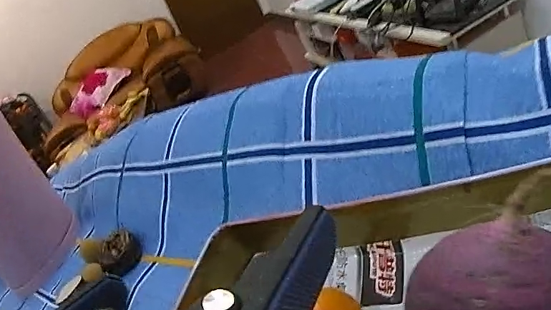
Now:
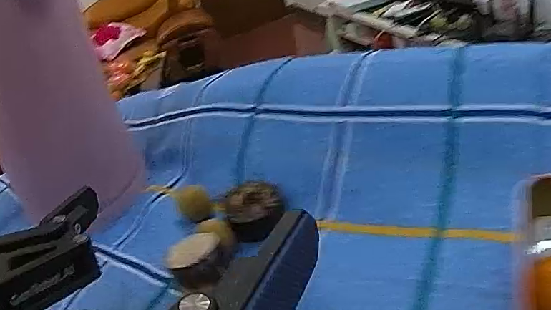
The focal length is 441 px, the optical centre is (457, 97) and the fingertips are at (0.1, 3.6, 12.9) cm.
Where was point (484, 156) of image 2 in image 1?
[244, 194]
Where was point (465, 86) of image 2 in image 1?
[234, 131]
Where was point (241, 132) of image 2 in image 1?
[116, 189]
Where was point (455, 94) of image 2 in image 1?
[228, 139]
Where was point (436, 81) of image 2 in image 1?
[218, 130]
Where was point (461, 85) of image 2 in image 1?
[232, 131]
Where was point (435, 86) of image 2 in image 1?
[218, 134]
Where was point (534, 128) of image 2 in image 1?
[277, 165]
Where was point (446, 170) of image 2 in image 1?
[224, 208]
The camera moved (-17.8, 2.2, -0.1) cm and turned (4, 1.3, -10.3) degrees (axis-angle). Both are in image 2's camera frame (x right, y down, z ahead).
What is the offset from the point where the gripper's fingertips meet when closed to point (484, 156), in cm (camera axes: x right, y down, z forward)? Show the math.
In image 1: (244, 194)
Lens distortion: too large to triangulate
Depth by eye ≈ 26.5 cm
Right of the camera = (x - centre x) * depth / focal length = (484 - 457) * 26.5 / 441 = 1.6 cm
Down from the camera = (y - centre y) * depth / focal length = (156 - 97) * 26.5 / 441 = 3.5 cm
From the fingertips = (right, down, depth) - fingertips = (1.6, 3.5, 26.5) - (0.1, 3.6, 12.9) = (1.5, -0.1, 13.6) cm
If I closed now, would that point be between the fingertips? no
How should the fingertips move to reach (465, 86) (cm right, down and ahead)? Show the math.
In image 1: (234, 131)
Lens distortion: too large to triangulate
Depth by eye ≈ 28.9 cm
Right of the camera = (x - centre x) * depth / focal length = (465 - 457) * 28.9 / 441 = 0.5 cm
Down from the camera = (y - centre y) * depth / focal length = (86 - 97) * 28.9 / 441 = -0.7 cm
From the fingertips = (right, down, depth) - fingertips = (0.5, -0.7, 28.9) - (0.1, 3.6, 12.9) = (0.4, -4.3, 16.0) cm
If I closed now, would that point be between the fingertips? no
